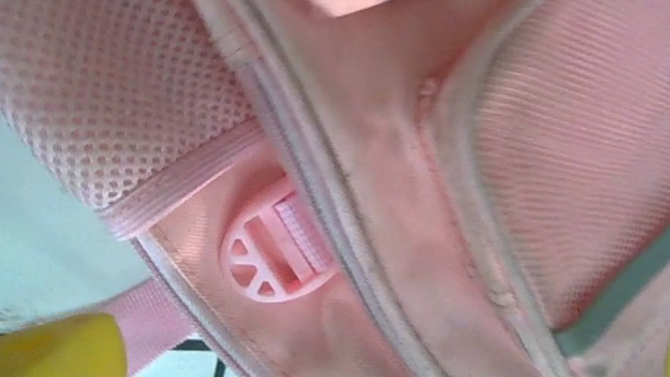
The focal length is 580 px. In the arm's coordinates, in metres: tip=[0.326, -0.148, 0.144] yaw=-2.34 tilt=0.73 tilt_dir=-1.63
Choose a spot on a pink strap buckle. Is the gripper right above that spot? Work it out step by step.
Pink strap buckle: pixel (267, 251)
Where the gripper would land: (223, 249)
Offset right in the picture ≈ 0.013 m
Offset up in the picture ≈ -0.002 m
Picture right, in the arm's axes = (cos(yaw), sin(yaw)) = (cos(-2.34), sin(-2.34)) = (-0.696, -0.718)
Picture up, in the arm's axes = (-sin(yaw), cos(yaw)) = (0.718, -0.696)
Move = offset right * picture right + offset up * picture up = 0.013 * (-0.696, -0.718) + (-0.002) * (0.718, -0.696) = (-0.010, -0.008) m
Goal = tip + move = (0.326, -0.148) + (-0.010, -0.008) = (0.316, -0.156) m
Distance to move = sqrt((-0.010)^2 + (-0.008)^2) = 0.013 m
Lined up (within 0.02 m)? 0.013 < 0.02, so yes
